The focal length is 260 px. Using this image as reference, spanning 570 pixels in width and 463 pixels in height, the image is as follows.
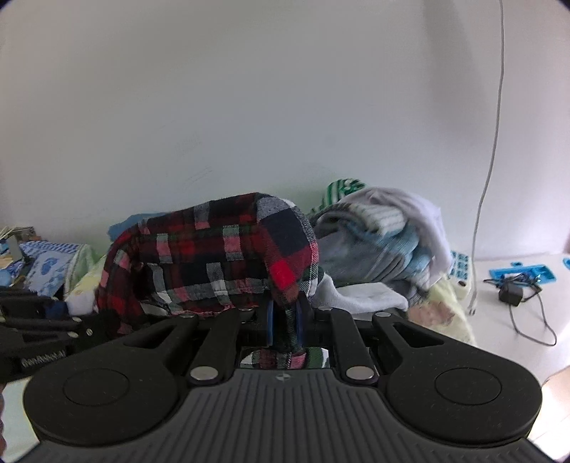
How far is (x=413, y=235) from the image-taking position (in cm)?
40.1

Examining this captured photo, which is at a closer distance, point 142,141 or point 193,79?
point 193,79

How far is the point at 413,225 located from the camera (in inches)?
15.84

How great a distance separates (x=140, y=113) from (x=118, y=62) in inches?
6.60

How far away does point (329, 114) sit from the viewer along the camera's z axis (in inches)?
21.39

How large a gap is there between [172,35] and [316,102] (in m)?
0.387

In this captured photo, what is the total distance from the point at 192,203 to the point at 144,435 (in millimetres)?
680

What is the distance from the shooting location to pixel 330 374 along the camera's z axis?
0.059 meters

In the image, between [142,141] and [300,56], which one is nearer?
[300,56]

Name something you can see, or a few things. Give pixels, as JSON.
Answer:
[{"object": "plaid shirt", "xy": [221, 253]}, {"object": "thin grey cable", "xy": [492, 160]}, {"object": "black charger", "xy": [511, 294]}]

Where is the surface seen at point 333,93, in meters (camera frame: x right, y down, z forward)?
(0.109, -0.301, 0.520)

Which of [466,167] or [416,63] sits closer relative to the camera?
[416,63]

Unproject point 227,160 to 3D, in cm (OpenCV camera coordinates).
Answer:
(-13.7, -17.1, 61.1)

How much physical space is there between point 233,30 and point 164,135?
30.6 centimetres

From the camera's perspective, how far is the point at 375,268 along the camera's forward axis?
1.308ft

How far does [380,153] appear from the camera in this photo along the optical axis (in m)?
0.576

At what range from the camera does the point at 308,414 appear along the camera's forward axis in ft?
0.149

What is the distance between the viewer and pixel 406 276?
1.310ft
